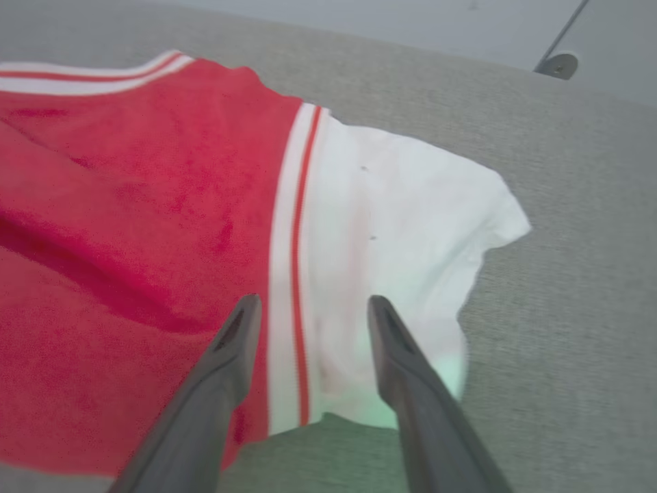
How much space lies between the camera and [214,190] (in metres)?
0.185

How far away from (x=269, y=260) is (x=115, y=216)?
83 millimetres

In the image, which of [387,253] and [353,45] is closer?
[387,253]

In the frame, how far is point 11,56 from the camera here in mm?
216

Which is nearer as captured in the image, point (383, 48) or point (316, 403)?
point (316, 403)

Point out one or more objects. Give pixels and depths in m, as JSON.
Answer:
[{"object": "thin metal leg", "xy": [556, 55], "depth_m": 0.401}]

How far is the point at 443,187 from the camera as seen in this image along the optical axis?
19.7 cm

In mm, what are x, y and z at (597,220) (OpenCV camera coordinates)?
(175, -17, 225)

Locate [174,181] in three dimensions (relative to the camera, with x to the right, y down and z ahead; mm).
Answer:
(-87, -36, 185)

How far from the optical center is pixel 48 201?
0.530ft

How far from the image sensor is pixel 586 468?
0.520 feet

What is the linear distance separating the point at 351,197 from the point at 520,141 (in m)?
0.144

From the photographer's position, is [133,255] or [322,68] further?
[322,68]

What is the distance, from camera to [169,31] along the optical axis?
0.813ft

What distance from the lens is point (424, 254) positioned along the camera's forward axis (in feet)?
0.597

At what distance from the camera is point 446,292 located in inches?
7.12

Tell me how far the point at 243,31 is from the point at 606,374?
32.6 centimetres

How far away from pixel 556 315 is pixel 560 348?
1.7cm
